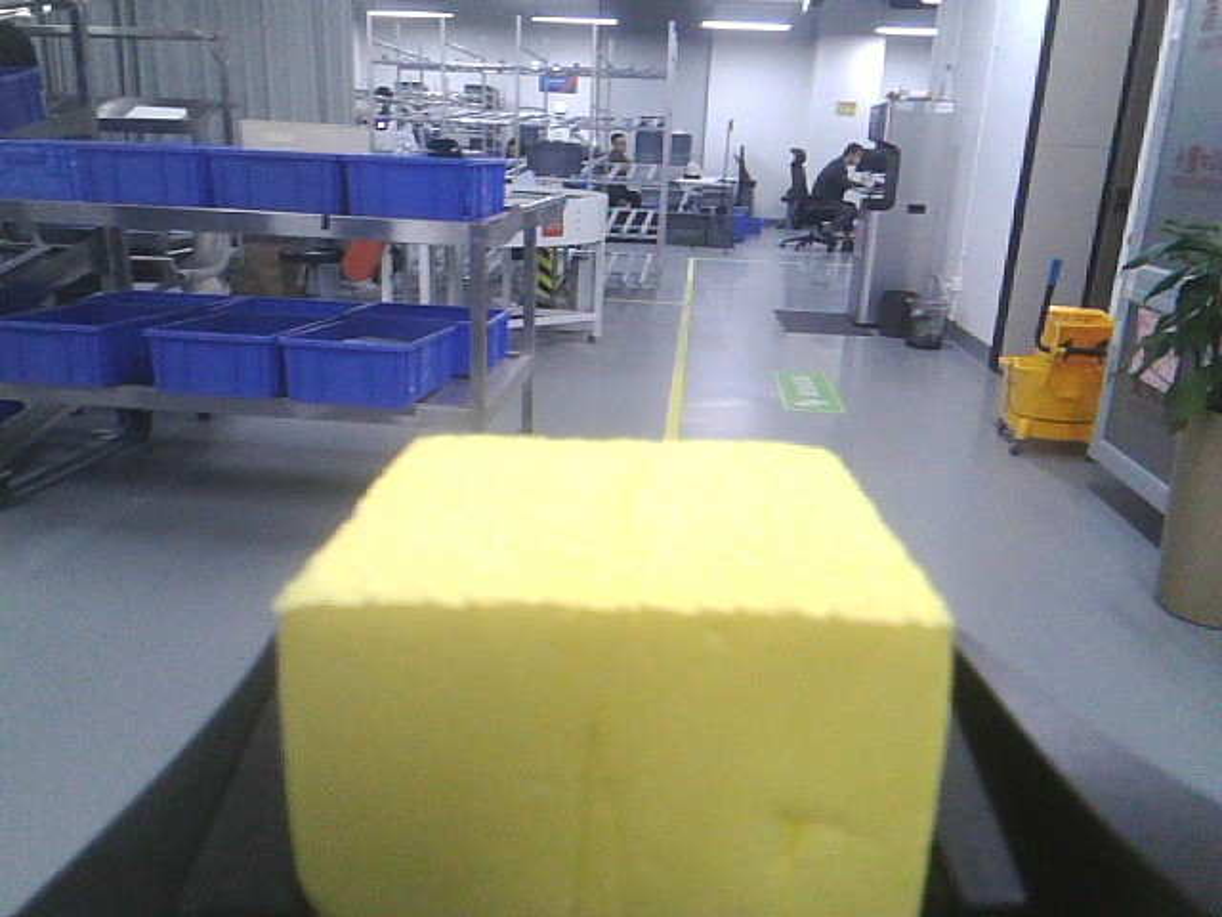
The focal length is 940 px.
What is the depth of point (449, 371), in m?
2.764
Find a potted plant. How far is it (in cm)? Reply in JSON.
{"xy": [1186, 421], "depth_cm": 211.5}
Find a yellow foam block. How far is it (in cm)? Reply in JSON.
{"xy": [615, 669], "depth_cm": 6.8}
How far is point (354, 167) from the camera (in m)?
2.447
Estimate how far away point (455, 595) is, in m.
0.068
